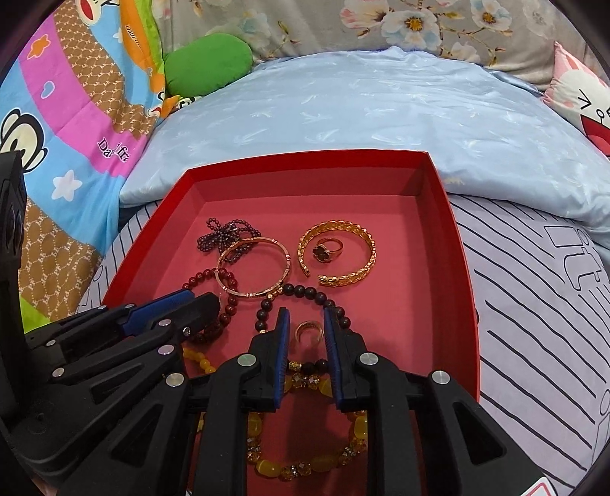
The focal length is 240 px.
[request] From where this photo was taken, how far away is the surface at column 462, row 83? Roughly is fine.
[reply] 36 cm
[request] From where this photo was taken, how far away is the surface at column 276, row 95? Roughly is fine.
[reply] 37 cm
[request] From where this photo was taken, how far away is the surface at column 360, row 289? Roughly is fine.
[reply] 15 cm
